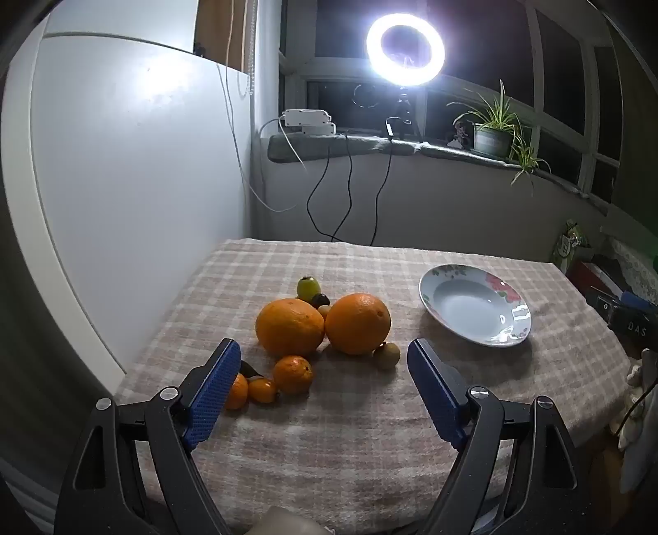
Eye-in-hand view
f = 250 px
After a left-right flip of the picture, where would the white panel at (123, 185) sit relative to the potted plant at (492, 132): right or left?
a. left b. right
b
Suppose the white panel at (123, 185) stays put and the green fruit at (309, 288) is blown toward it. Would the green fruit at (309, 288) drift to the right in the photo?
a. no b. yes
a
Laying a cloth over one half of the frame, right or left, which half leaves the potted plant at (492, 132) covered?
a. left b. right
b
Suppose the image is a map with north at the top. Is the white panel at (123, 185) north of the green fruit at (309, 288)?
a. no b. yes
b
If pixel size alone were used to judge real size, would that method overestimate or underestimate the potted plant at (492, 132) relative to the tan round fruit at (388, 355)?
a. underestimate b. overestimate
a
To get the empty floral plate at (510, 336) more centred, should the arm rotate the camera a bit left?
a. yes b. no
b
